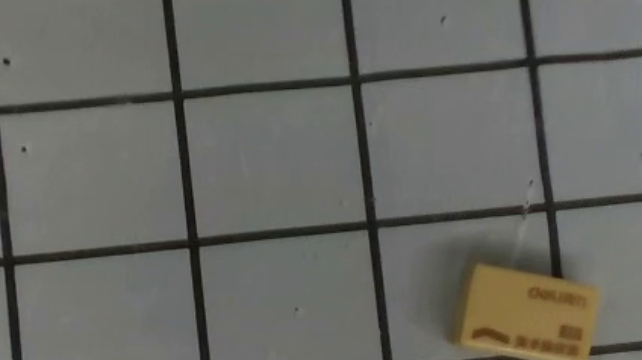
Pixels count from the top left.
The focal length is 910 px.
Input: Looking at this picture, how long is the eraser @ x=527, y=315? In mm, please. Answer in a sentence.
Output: A ruler laid along the eraser @ x=527, y=315 would read about 34 mm.
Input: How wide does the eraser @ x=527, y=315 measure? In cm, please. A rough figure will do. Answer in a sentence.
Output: Edge to edge, the eraser @ x=527, y=315 spans 2 cm.
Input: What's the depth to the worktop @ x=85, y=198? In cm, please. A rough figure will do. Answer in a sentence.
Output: The worktop @ x=85, y=198 is at a depth of 24 cm.
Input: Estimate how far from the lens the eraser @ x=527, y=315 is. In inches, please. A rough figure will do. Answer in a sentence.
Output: Seen from the camera, the eraser @ x=527, y=315 lies at a depth of 9 in.
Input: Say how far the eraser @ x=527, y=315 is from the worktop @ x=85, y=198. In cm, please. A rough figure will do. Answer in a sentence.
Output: A string stretched from the eraser @ x=527, y=315 to the worktop @ x=85, y=198 would measure 12 cm.
